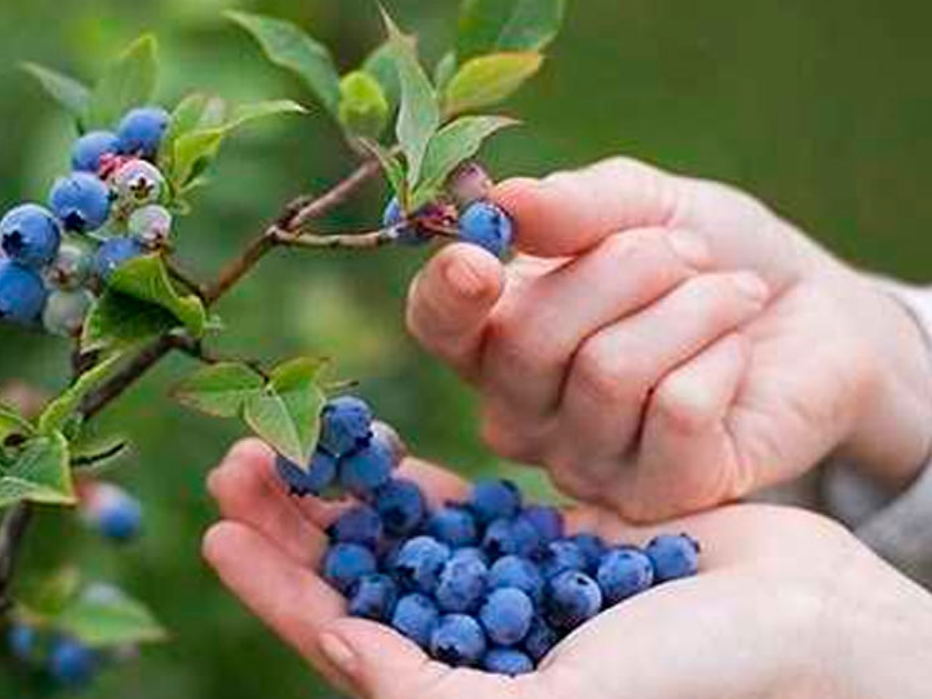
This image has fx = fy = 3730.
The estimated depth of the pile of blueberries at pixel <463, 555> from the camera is 39.4 in.
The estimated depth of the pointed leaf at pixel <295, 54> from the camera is 41.0 in.
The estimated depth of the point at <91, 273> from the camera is 37.8 in.
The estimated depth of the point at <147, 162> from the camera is 37.9 in.
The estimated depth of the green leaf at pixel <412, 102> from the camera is 37.1 in.
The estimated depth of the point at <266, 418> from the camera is 36.8 in.
